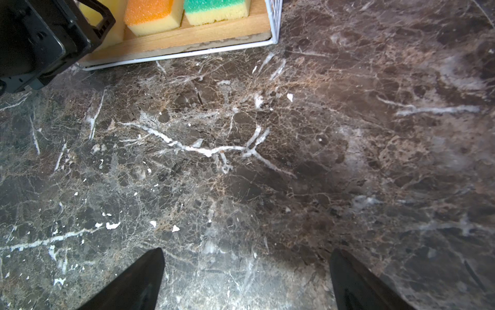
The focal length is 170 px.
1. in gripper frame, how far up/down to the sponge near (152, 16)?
0.135 m up
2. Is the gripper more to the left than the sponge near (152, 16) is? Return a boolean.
false
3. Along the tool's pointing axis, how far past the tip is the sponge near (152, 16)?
around 0.187 m
